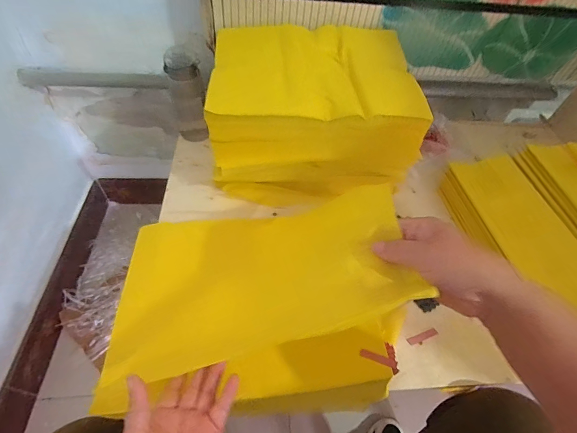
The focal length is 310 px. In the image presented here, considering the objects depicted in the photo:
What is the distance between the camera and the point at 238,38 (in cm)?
60.3

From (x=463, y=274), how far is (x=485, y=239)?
36.3 cm

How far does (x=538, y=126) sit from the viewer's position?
0.85 metres

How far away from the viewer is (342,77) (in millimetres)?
541

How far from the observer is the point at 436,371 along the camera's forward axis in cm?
45.2

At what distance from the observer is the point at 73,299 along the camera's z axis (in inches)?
34.44

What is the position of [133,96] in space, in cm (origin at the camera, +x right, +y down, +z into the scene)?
(-41.2, -32.1, 83.5)

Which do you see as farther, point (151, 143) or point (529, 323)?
point (151, 143)

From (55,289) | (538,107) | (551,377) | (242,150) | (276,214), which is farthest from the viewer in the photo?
(538,107)

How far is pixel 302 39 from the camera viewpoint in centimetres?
60.2

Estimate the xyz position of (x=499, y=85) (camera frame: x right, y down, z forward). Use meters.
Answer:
(0.554, -0.344, 0.826)

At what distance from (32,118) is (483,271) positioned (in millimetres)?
980

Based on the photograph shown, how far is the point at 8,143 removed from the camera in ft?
2.27

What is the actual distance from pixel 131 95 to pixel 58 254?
0.47 meters

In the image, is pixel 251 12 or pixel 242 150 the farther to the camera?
pixel 251 12

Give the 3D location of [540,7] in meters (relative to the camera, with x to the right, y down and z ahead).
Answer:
(0.525, -0.435, 0.653)

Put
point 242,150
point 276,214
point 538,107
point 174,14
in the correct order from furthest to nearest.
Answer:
point 538,107
point 174,14
point 276,214
point 242,150

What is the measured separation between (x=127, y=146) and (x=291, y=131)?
2.248 feet

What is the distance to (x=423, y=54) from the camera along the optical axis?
28.23 inches

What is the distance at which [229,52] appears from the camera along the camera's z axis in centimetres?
57.0

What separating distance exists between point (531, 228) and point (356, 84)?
37.9 cm

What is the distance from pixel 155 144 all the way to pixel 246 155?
55.0 centimetres

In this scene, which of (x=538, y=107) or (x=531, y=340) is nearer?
(x=531, y=340)
